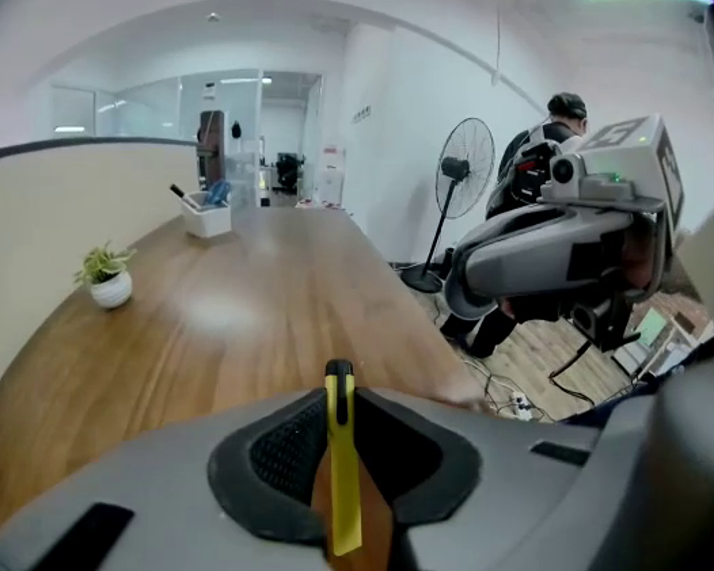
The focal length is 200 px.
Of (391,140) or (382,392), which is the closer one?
(382,392)

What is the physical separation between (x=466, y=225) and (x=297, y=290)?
2161mm

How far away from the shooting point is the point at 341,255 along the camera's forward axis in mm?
402

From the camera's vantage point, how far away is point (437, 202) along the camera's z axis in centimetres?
178.2

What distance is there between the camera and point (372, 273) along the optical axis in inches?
14.07

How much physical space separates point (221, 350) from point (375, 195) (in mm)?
1668

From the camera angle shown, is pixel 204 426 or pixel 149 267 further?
pixel 149 267

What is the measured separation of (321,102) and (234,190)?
6.245 feet

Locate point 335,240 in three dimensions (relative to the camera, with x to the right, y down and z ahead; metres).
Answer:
(-0.049, -0.106, 0.472)

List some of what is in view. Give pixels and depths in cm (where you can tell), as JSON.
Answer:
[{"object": "low cream partition", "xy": [12, 225]}, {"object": "white pen holder", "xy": [209, 220], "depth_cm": 38.4}, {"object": "small potted plant", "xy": [107, 277]}, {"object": "long wooden counter", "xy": [243, 335], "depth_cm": 19.6}, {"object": "pedestal fan", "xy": [463, 167], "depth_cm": 133.2}]

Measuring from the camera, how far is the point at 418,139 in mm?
1423

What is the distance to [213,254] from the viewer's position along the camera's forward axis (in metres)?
0.336

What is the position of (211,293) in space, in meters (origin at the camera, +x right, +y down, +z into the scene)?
(-0.201, 0.011, 0.242)

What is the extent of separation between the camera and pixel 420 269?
6.951 ft

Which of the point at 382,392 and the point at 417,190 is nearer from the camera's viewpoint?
the point at 382,392

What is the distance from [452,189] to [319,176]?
167.2 cm

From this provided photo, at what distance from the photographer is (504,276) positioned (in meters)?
0.087

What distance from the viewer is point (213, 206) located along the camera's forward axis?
16.70 inches
